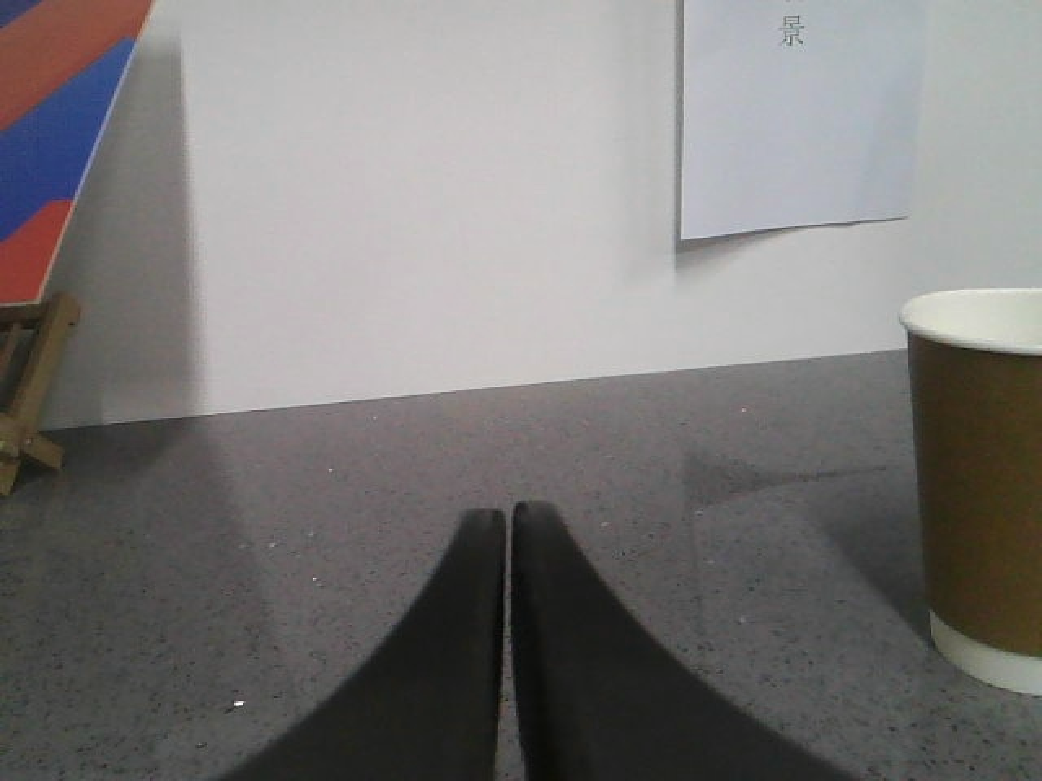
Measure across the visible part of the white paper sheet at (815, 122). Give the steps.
Real size ~ 18.5 cm
Edges: (676, 122), (915, 122)
Size in pixels = 915 - 676 = 239 px
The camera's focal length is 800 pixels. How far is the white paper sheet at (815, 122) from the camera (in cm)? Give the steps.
Distance from the camera = focal length * real size / size in pixels = 800 * 18.5 / 239 = 61.9 cm
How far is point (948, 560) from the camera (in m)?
0.298
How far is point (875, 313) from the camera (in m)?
0.674
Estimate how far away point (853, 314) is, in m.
0.675
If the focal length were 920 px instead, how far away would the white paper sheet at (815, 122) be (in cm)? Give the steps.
Distance from the camera = focal length * real size / size in pixels = 920 * 18.5 / 239 = 71.2 cm
